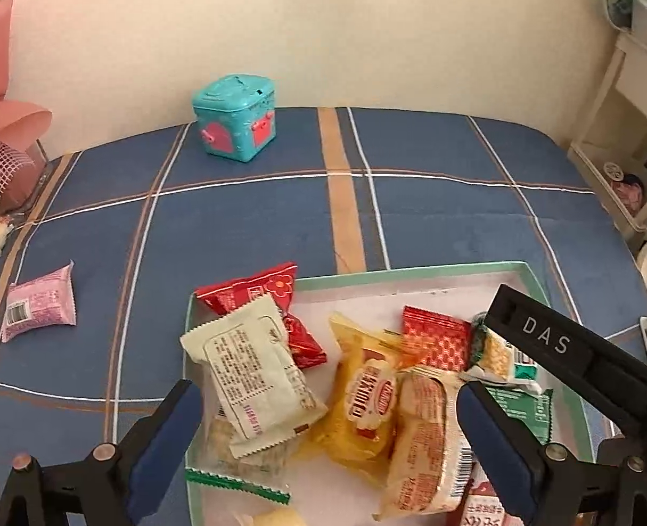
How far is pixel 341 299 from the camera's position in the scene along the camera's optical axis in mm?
263

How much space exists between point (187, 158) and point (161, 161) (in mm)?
38

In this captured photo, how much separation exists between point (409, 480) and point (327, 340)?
122mm

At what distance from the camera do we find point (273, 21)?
33.3 cm

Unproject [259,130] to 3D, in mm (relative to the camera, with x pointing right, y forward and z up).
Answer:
(-74, 355, 155)

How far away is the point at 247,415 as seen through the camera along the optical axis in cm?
17.2

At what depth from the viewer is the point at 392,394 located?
0.579ft

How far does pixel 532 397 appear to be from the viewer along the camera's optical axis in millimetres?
191

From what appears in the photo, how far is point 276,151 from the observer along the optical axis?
0.379 m

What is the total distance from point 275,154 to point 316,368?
0.849 ft

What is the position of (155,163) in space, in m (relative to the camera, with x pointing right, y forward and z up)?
(-0.216, 0.371, 0.132)

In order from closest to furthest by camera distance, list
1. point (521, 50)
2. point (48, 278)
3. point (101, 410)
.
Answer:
point (101, 410) → point (48, 278) → point (521, 50)

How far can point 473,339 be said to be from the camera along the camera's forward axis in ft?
0.767

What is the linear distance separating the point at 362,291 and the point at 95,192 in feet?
1.177

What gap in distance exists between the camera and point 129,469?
0.186 ft

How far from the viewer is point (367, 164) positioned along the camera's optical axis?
0.363 meters

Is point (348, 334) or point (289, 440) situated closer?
point (289, 440)

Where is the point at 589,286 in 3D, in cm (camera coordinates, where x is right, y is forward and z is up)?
(30.3, 28.2, -1.9)

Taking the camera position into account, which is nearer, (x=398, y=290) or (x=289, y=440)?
(x=289, y=440)

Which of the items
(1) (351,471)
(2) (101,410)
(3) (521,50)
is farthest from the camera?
(3) (521,50)

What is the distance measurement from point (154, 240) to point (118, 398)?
158mm

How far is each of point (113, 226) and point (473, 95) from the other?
53.8 centimetres

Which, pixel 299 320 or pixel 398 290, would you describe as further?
pixel 398 290
